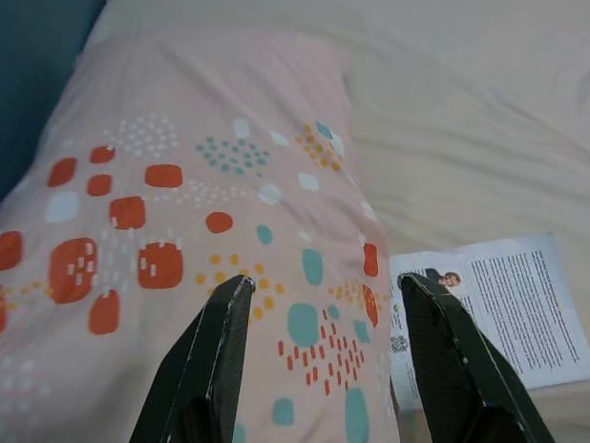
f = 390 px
1. distance from camera to the spot at <279, 227>?
11.9 inches
2. what depth is the spot at <58, 253> at
10.6 inches
3. How far is it from the spot at <58, 253> over to the spot at <421, 200>?
14.8 inches
4. dist the spot at <327, 148> to the spot at <116, 362>?
10.0 inches
5. I'm wondering how far the spot at <178, 80> is from the spot at <279, 227>.
8.0 inches
6. How far is the spot at <116, 362> from me, looking through this camera?
9.5 inches
7. How far off is the spot at <178, 80> from whoever took this picture?
15.6 inches
